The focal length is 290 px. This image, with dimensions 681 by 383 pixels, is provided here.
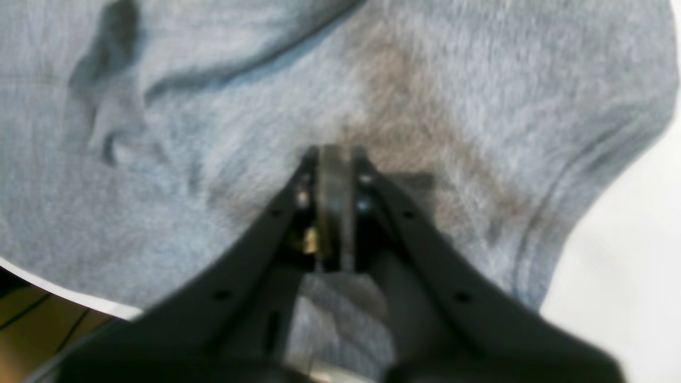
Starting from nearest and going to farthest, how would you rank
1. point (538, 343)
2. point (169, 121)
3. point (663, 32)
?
point (538, 343)
point (663, 32)
point (169, 121)

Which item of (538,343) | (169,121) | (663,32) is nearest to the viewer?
(538,343)

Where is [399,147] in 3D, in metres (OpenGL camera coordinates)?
(0.030, 0.023, -0.152)

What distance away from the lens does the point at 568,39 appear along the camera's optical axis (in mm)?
127

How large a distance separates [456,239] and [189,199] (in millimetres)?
163

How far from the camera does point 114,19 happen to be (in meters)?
0.168

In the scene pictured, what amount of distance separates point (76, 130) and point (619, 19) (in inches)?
11.91

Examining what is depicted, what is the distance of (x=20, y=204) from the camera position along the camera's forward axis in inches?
8.50

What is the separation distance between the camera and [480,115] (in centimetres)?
13.9

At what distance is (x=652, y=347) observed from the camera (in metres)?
0.154

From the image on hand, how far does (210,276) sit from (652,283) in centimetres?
20.7

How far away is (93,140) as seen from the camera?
0.622 ft

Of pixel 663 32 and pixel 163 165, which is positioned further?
pixel 163 165

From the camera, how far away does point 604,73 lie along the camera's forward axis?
12.7 centimetres

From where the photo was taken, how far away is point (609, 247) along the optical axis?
0.148 m

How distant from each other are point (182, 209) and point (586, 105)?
0.228m

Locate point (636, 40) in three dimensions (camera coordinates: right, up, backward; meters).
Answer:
(0.126, 0.065, -0.122)

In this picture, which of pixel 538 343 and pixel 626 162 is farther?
pixel 626 162

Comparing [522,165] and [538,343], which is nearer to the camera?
[538,343]

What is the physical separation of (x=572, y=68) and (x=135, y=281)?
0.292 metres

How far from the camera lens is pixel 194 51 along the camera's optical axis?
0.535ft

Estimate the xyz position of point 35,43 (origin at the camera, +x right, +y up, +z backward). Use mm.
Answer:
(-197, 95, -184)

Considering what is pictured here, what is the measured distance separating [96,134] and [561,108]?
0.266 m
